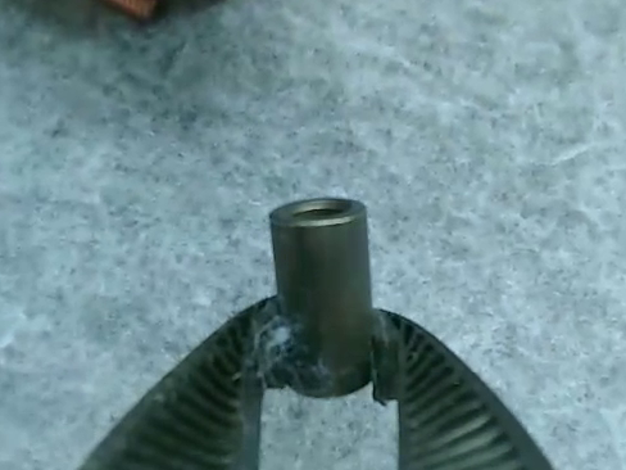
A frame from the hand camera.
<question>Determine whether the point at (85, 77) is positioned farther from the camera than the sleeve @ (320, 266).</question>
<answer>Yep</answer>
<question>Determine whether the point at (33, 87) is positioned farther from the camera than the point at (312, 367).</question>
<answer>Yep</answer>
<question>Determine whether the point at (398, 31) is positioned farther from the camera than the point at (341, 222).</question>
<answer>Yep</answer>
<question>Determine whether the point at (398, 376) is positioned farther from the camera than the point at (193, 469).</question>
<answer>Yep</answer>
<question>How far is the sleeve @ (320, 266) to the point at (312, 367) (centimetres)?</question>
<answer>1.9 centimeters</answer>
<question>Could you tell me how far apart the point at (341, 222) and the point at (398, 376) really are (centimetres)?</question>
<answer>2.9 centimeters</answer>
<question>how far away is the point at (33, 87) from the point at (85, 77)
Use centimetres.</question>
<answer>1.4 centimeters</answer>
